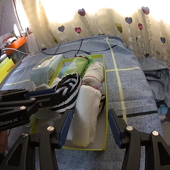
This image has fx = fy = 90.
<question>What's the z-distance of the bed @ column 130, row 81 from the camera?</question>
<answer>Approx. 224 millimeters</answer>
<question>What's the z-distance of the surface at column 134, row 23 from the camera?</question>
<answer>Approx. 405 millimeters</answer>
<question>What's the z-distance of the rolled white towel @ column 87, row 109 from the camera?</question>
<answer>Approx. 139 millimeters</answer>
<question>What's the z-distance of the surface at column 147, row 125 from the camera?</question>
<answer>Approx. 132 millimeters</answer>
<question>What's the z-distance of the surface at column 81, row 151 from the camera?</question>
<answer>Approx. 134 millimeters</answer>
